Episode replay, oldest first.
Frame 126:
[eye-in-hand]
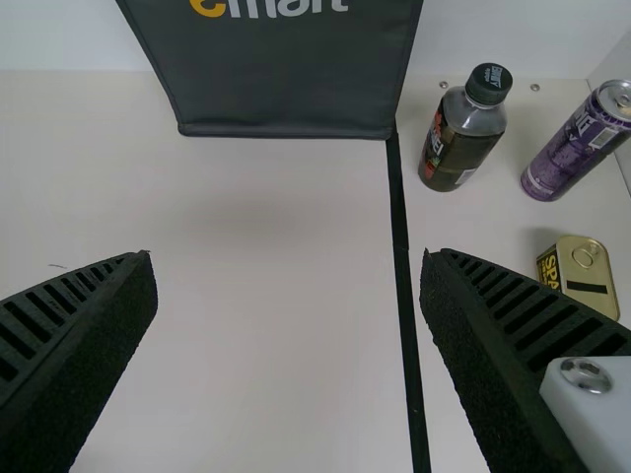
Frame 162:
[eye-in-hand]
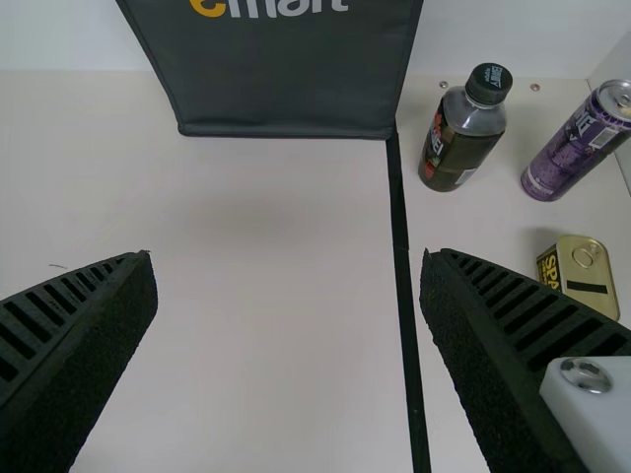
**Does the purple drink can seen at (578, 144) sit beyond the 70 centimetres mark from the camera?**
No

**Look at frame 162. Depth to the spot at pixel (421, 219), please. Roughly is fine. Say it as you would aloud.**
Forty-nine centimetres

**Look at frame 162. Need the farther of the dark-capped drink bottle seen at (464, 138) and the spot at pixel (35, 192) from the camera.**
The spot at pixel (35, 192)

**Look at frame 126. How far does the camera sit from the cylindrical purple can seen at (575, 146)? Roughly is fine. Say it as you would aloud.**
Forty-two centimetres

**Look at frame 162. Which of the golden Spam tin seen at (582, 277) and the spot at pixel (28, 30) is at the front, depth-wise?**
The golden Spam tin seen at (582, 277)

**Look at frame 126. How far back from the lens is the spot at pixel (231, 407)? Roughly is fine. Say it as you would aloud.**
Forty centimetres

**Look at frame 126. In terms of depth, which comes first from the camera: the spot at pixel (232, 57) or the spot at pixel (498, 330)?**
The spot at pixel (498, 330)

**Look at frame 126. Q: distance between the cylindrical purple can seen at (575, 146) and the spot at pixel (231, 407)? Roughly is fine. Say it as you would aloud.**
Forty-six centimetres

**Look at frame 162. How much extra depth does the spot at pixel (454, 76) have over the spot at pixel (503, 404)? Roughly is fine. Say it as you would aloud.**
Fifty-three centimetres

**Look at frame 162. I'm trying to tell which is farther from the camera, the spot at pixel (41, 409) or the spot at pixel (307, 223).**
The spot at pixel (307, 223)

